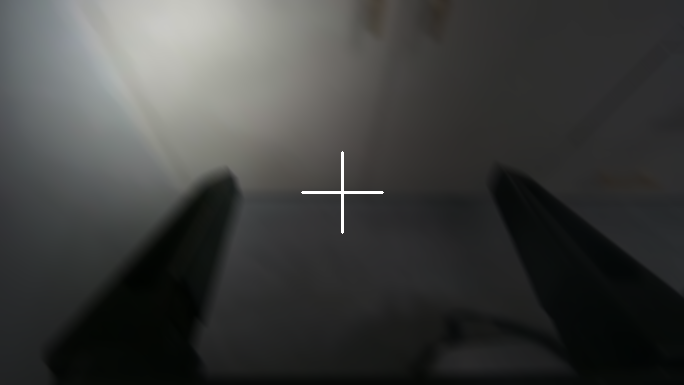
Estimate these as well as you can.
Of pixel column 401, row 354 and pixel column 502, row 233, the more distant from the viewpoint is pixel column 502, row 233.
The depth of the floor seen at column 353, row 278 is 82.4 cm.
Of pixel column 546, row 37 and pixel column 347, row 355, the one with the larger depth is pixel column 347, row 355.
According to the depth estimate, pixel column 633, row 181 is 81.0 cm from the camera.
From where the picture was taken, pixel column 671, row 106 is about 59.5 cm away.
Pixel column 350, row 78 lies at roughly 52.3 cm from the camera.
